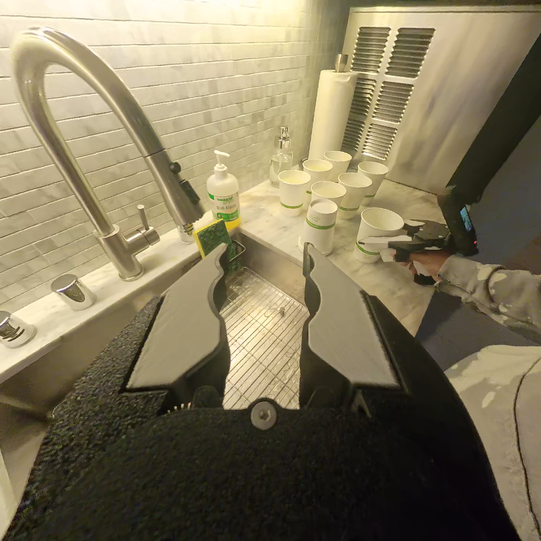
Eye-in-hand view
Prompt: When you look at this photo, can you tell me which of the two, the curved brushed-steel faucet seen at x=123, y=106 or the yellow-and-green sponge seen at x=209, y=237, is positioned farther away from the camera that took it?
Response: the yellow-and-green sponge

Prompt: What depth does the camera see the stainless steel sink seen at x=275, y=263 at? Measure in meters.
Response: roughly 0.636 meters

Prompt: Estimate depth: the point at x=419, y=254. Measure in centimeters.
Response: roughly 45.4 centimeters

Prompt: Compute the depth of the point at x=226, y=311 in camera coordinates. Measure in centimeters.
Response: roughly 65.7 centimeters

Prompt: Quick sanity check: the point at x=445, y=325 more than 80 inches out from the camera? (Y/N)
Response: N

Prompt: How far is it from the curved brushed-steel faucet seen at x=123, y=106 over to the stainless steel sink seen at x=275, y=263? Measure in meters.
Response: roughly 0.463 meters

